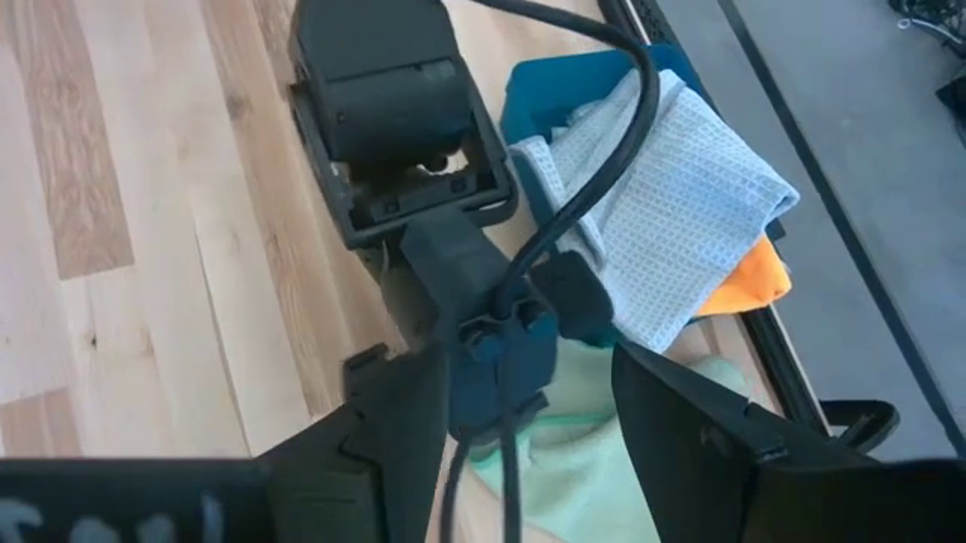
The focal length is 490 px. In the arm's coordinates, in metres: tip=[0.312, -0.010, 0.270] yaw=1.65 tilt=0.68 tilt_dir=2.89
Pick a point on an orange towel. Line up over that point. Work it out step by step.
Orange towel: pixel (750, 279)
Spot straight below the gripper: (408, 397)
Gap right in the picture ≈ 0.257 m
Gap up in the picture ≈ 0.091 m
Picture right, in the arm's axes = (cos(yaw), sin(yaw)) = (cos(1.65), sin(1.65)) = (-0.079, 0.997)
Picture up, in the arm's axes = (-sin(yaw), cos(yaw)) = (-0.997, -0.079)
Move = gap right × picture right + gap up × picture up = 0.257 × (-0.079, 0.997) + 0.091 × (-0.997, -0.079) = (-0.111, 0.249) m
Goal = tip + move = (0.312, -0.010) + (-0.111, 0.249) = (0.201, 0.239) m
Length of the move = √((-0.111)² + 0.249²) = 0.273 m
Already lined up (within 0.02 m)? 0.273 ≥ 0.02, so no
